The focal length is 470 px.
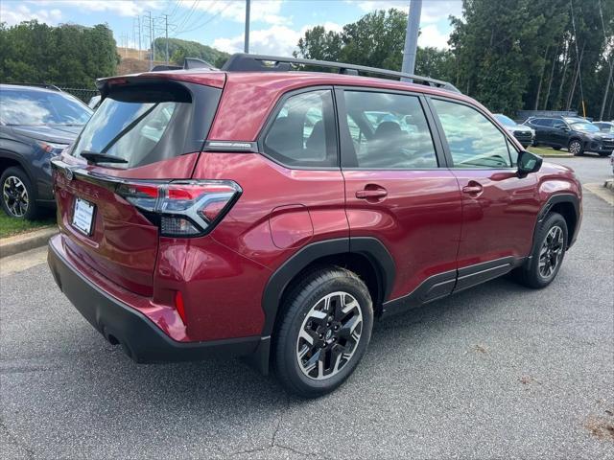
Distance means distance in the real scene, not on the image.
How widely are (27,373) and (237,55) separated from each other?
229cm

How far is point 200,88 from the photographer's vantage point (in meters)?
2.27

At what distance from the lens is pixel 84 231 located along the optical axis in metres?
2.62

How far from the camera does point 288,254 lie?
92.3 inches

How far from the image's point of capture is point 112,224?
92.1 inches

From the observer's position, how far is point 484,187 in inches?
137

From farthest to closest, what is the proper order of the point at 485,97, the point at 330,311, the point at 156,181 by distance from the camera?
the point at 485,97, the point at 330,311, the point at 156,181

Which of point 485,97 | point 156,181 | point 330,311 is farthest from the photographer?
point 485,97

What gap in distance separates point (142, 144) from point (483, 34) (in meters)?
46.7

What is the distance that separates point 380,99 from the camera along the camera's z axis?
9.98 ft

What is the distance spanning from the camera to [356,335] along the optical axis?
2.84 m

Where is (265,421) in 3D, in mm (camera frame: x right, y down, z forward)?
(-225, 1032, 2559)

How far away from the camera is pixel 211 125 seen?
223 cm

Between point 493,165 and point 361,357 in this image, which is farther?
point 493,165

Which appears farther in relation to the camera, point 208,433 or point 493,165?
point 493,165

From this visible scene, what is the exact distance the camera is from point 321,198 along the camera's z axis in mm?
2480

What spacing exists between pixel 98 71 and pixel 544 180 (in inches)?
2641

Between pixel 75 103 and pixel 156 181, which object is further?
pixel 75 103

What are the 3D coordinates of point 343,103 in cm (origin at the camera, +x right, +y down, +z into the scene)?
(22, -75, 278)

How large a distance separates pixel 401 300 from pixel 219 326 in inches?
52.7

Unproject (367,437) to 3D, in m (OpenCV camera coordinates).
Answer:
(0.31, 1.07, 2.44)

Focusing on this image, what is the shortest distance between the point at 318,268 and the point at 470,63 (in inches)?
1824

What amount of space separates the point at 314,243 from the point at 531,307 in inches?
106
